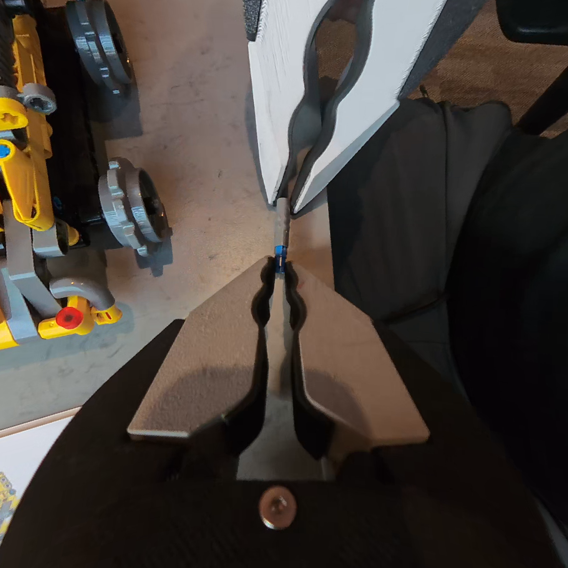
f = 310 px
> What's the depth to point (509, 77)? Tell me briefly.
Around 108.9 cm.
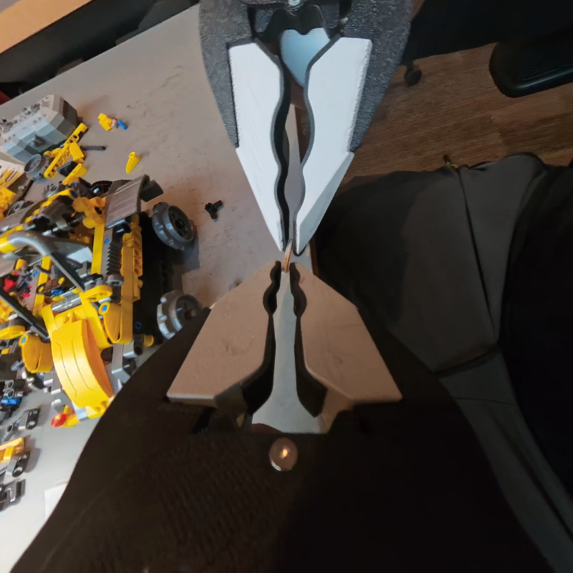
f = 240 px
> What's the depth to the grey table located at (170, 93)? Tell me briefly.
Around 30.3 cm.
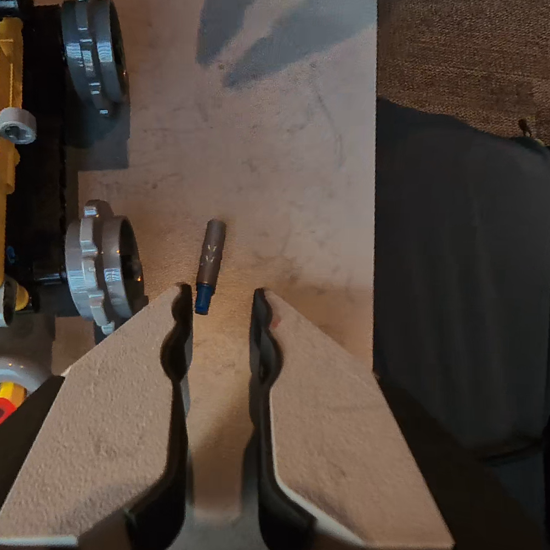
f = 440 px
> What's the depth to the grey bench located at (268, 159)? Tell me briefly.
Around 17.9 cm.
